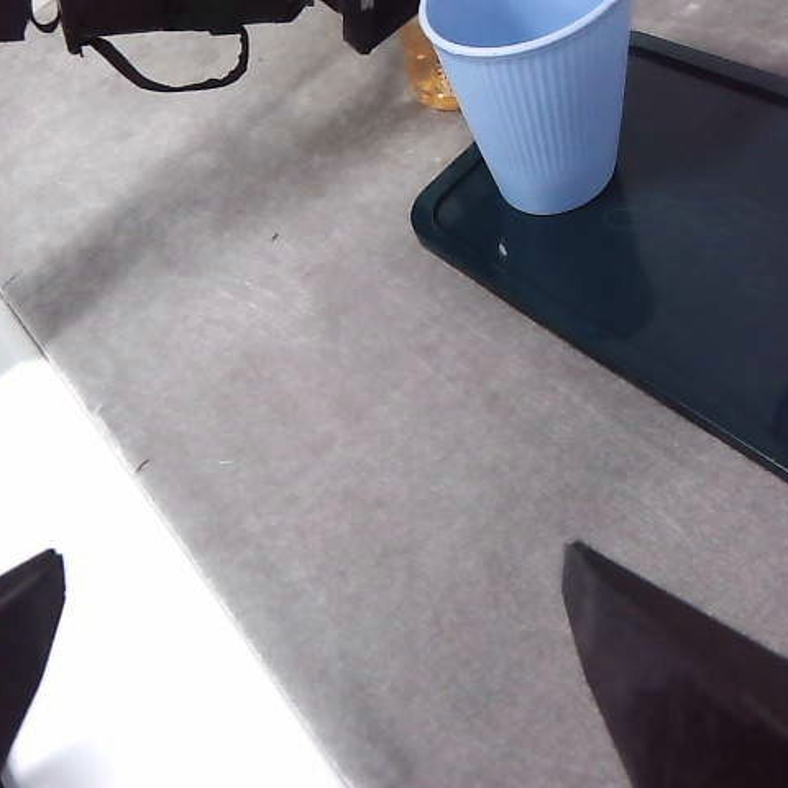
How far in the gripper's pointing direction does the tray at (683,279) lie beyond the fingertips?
~8.1 inches
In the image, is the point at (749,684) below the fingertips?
Yes
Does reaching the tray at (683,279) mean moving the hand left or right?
Right
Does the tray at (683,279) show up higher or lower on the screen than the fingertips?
Higher
